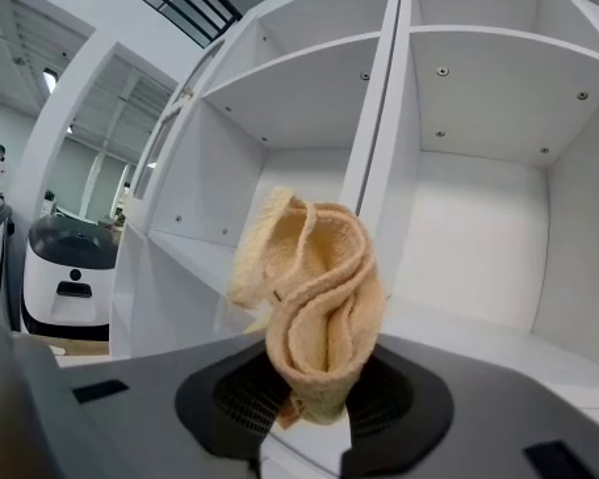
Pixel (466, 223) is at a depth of 0.282 meters.
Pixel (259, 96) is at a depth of 0.327 meters.
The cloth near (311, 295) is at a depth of 0.074 meters.
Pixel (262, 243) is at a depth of 0.079 meters.
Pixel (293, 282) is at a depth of 0.077 meters.
